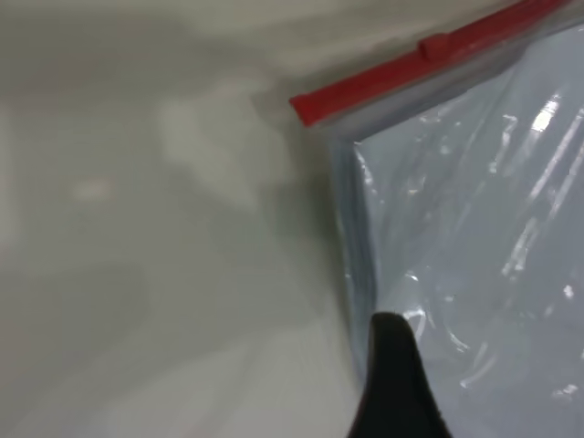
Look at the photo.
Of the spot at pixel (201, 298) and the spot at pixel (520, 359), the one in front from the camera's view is the spot at pixel (201, 298).
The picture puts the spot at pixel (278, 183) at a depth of 8.8 inches.
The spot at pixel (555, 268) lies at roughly 10.6 inches from the camera.
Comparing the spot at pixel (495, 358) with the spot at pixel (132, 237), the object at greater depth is the spot at pixel (495, 358).
